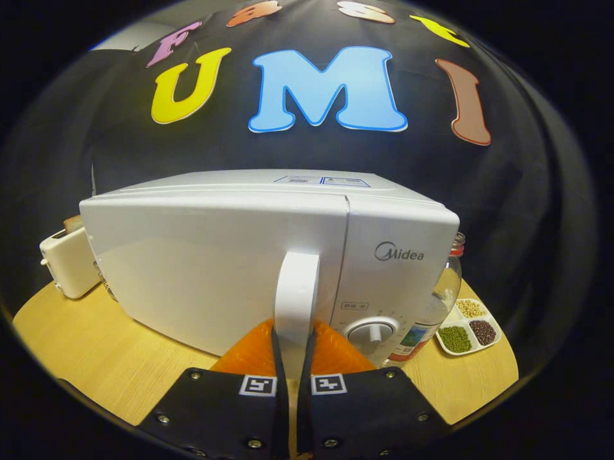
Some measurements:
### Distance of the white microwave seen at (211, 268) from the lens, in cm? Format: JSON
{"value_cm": 12.4}

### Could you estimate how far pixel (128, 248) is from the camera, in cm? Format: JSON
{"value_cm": 13.4}

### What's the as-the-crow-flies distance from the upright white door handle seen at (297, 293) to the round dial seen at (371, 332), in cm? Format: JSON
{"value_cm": 7.1}

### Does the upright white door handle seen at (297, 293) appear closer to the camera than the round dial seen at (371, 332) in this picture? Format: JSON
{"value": true}

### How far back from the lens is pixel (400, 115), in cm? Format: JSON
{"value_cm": 34.8}

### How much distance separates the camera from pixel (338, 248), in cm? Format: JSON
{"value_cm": 10.5}

